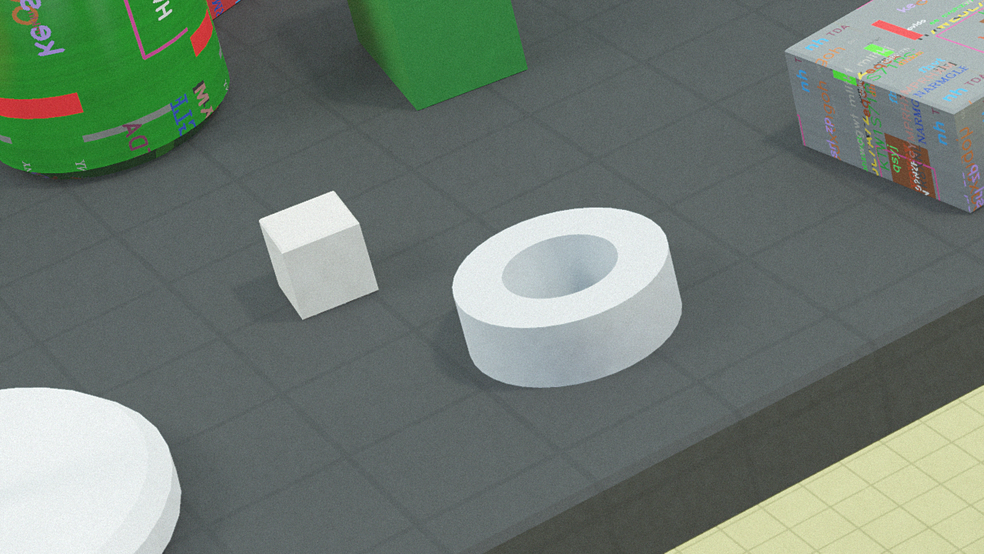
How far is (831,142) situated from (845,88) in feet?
0.08

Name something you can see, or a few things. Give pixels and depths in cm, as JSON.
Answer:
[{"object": "cube", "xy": [318, 255], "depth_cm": 83.2}]

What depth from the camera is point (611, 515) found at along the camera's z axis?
0.74 meters

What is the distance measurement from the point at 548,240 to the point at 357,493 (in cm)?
9.6

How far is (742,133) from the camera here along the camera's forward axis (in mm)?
873

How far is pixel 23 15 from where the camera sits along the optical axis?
911 mm

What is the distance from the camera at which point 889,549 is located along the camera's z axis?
1.84 metres

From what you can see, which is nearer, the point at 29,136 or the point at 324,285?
the point at 324,285

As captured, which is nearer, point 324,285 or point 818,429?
point 818,429

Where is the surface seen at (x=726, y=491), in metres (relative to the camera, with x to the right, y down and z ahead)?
(0.060, 0.055, 0.757)

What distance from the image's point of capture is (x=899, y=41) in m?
0.83

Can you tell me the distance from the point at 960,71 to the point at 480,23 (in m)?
0.18

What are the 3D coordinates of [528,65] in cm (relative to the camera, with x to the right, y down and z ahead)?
(1.2, -6.7, 94.4)

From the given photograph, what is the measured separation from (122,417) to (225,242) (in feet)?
0.39

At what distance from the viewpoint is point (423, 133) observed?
0.92 meters

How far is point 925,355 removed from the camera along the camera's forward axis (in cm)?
77.2

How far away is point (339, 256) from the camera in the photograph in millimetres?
834

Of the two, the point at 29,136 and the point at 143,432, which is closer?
the point at 143,432
